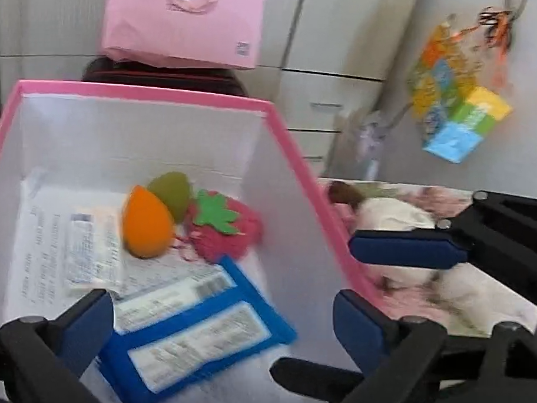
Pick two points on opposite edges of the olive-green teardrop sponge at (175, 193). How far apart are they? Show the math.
Physical span ~ 3.5 cm
Edges: (161, 175), (188, 209)
Apparent span = sqrt((188 - 161)**2 + (209 - 175)**2) = 43 px
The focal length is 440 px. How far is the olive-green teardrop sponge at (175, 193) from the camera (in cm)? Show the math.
Distance = focal length * physical span / apparent span = 440 * 3.5 / 43 = 35.8 cm
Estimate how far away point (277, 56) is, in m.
1.081
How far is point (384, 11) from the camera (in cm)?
105.6
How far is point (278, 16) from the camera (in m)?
1.006
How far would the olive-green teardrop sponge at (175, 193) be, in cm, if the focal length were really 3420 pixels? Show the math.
Distance = focal length * physical span / apparent span = 3420 * 3.5 / 43 = 278.4 cm
